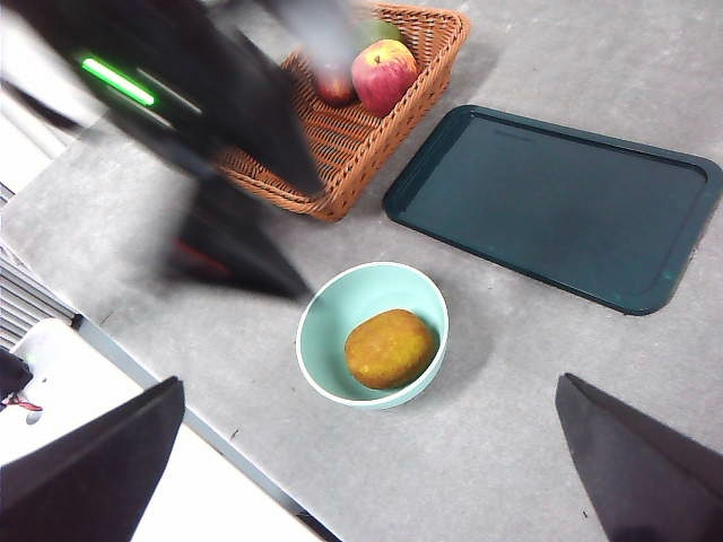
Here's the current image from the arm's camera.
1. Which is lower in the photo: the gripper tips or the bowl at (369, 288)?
The gripper tips are lower in the photo.
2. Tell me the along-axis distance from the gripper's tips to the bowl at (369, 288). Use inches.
That'd be 11.6 in.
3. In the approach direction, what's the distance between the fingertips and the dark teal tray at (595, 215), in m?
That'd be 0.324 m.
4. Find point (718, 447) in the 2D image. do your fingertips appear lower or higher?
The fingertips are higher in the 2D image.
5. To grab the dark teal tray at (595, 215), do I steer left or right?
For the dark teal tray at (595, 215), it's right.
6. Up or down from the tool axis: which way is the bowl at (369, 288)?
Move the gripper down.
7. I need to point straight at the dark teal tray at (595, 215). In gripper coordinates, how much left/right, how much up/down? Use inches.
Shift 7.6 in right and 1.7 in down.
